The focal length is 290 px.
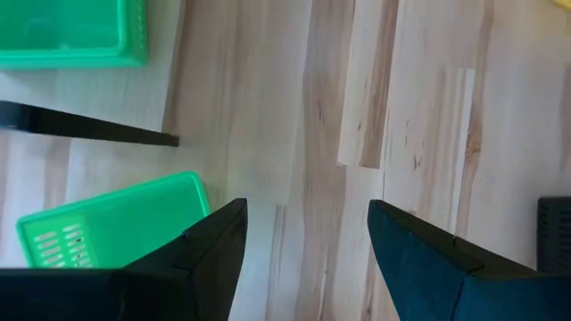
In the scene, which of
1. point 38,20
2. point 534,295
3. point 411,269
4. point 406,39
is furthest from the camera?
point 406,39

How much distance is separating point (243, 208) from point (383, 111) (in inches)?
9.26

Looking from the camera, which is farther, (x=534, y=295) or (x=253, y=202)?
(x=253, y=202)

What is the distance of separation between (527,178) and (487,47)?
0.470 ft

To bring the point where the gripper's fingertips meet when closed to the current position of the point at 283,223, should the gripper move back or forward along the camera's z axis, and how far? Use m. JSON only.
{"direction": "forward", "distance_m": 0.184}

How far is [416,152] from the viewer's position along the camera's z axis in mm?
295

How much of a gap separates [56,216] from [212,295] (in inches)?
9.80

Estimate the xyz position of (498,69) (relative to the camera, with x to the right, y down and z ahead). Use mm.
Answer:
(218, -97, 296)

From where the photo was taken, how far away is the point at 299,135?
29.1 cm

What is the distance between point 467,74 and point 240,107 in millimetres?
235

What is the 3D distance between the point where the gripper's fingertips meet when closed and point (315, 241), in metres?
0.196

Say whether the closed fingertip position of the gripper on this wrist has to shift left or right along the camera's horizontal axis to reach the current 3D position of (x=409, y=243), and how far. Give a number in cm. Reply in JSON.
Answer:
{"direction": "right", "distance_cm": 2.3}

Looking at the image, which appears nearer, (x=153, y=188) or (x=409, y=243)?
(x=409, y=243)

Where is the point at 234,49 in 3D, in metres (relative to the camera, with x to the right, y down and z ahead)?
(-0.053, -0.113, 0.287)

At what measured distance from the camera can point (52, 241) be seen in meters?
0.250

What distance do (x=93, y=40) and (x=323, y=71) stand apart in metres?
0.205

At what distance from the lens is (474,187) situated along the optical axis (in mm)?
298

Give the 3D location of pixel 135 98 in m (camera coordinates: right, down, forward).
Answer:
(-0.128, -0.054, 0.241)

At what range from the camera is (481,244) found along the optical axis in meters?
0.300

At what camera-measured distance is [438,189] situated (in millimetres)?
297

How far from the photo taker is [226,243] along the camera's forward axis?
0.077 metres

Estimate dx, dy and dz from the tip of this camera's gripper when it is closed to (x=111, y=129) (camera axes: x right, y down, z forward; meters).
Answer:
(-0.110, -0.038, 0.053)

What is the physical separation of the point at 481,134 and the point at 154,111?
317 millimetres

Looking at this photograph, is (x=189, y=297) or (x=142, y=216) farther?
(x=142, y=216)

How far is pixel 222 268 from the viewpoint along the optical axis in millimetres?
76

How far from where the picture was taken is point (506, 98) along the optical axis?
0.974 feet

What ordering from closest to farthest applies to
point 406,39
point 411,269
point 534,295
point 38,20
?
1. point 534,295
2. point 411,269
3. point 38,20
4. point 406,39
